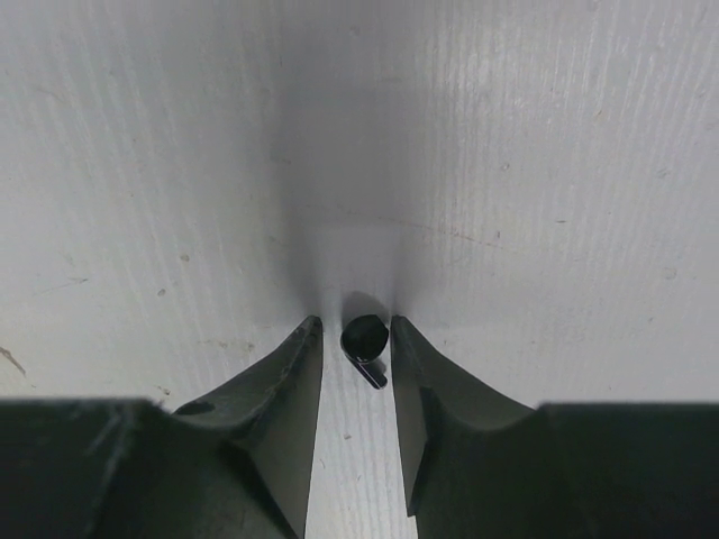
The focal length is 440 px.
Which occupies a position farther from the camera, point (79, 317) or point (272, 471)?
point (79, 317)

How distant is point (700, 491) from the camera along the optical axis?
0.100ft

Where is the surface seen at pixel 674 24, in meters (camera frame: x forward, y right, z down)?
(0.105, 0.076, -0.060)

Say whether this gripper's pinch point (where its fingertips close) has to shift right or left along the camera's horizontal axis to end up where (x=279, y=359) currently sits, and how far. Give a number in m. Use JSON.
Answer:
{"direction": "left", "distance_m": 0.018}

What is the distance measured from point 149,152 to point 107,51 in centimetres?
2.6

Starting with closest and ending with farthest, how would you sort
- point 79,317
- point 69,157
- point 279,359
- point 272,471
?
point 272,471 → point 279,359 → point 69,157 → point 79,317

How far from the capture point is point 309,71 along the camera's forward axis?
0.110 metres

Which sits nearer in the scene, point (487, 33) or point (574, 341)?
point (487, 33)

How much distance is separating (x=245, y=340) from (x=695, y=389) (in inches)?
6.80

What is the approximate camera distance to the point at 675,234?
0.133 metres

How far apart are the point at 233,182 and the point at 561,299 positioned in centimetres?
11.2

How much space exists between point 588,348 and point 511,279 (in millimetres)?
45

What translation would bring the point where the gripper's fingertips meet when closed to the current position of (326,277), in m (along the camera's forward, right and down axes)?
(-0.007, -0.010, -0.016)

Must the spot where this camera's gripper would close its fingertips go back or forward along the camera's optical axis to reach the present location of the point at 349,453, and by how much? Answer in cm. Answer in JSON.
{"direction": "forward", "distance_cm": 3.9}

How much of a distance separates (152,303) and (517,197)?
12.3 centimetres

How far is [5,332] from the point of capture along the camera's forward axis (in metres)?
0.155

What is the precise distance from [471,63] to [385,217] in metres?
0.047

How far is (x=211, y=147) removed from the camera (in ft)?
0.395

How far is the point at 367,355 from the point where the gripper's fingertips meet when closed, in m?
0.012

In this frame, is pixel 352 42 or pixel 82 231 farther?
pixel 82 231

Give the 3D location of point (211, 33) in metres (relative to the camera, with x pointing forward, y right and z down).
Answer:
(0.106, -0.037, -0.059)

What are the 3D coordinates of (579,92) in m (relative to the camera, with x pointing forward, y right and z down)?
(0.113, 0.057, -0.047)

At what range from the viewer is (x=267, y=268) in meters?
0.141

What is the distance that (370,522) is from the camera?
217 mm

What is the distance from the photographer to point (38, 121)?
11.7cm

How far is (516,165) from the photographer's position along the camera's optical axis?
0.123 meters

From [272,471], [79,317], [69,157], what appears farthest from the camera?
[79,317]
